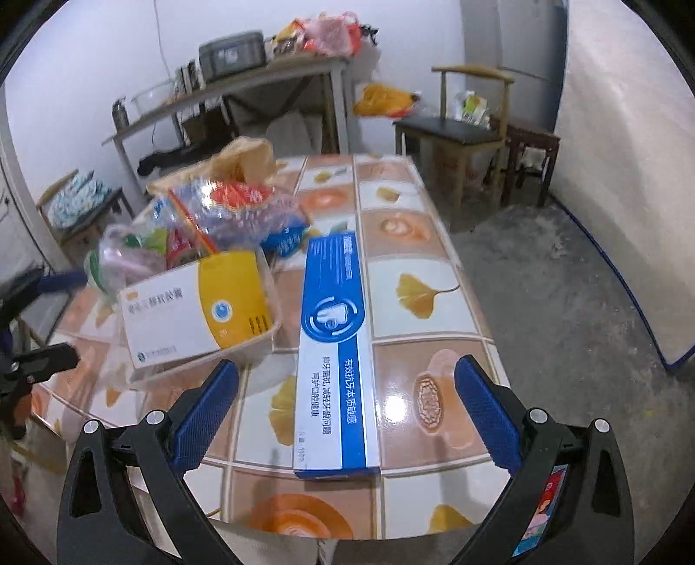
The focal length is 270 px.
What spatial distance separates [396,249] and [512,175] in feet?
3.91

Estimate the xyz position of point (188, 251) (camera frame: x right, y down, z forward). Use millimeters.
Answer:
(-148, -34, 222)

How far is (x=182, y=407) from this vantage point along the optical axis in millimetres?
71

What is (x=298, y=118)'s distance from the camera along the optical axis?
1249mm

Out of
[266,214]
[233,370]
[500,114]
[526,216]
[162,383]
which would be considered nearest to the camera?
[233,370]

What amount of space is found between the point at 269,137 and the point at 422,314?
1.39m

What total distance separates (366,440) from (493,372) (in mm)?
119

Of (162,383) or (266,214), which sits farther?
(266,214)

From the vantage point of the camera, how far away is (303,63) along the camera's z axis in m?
0.65

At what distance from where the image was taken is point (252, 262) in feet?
0.66

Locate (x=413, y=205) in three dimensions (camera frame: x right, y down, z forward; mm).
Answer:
(92, -109, 341)

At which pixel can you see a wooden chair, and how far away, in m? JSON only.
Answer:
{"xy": [460, 131], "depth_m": 0.873}

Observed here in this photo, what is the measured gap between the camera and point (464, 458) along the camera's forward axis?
12.9 cm

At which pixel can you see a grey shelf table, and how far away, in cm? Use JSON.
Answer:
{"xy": [246, 79], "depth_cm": 67.6}

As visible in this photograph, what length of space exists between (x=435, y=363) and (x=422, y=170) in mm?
1388

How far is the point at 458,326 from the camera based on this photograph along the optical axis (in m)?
0.20

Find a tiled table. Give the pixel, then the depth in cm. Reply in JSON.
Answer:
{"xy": [417, 287], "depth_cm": 23.3}

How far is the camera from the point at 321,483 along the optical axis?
0.13 meters

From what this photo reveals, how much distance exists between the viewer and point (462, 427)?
14.4 cm

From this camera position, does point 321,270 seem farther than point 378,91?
No

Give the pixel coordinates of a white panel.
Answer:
(625, 183)
